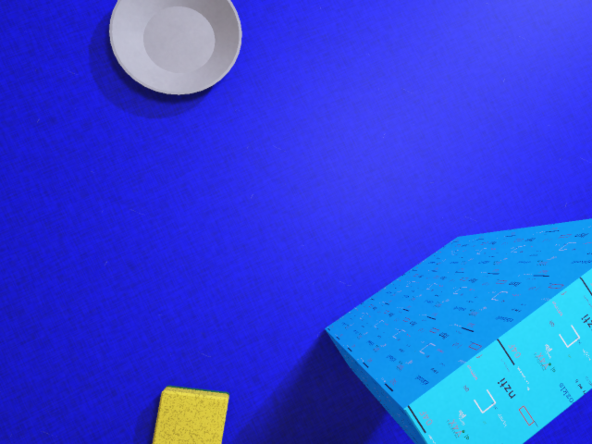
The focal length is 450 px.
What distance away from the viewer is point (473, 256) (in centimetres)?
42.7

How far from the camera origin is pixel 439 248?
0.552 metres

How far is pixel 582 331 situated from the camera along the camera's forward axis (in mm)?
247

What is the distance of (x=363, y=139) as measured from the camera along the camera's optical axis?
0.557 m

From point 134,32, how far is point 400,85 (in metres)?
0.325

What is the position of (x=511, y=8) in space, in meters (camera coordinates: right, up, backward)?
(0.285, 0.283, -0.589)

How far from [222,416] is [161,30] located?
0.447 meters

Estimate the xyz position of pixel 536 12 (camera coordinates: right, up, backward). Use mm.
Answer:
(322, 280, -592)

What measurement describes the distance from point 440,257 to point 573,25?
381mm

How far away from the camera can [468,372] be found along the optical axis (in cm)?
24.0

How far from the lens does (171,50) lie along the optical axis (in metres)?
0.545

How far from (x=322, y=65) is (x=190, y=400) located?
41.7cm

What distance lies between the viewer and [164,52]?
1.785 ft

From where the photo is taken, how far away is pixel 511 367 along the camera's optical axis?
242mm

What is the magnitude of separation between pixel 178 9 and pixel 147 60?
0.074 m

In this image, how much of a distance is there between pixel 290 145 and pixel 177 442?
0.352 meters

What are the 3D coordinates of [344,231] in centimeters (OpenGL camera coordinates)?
(5.9, -1.2, -54.5)

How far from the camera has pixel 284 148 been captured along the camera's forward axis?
0.549m
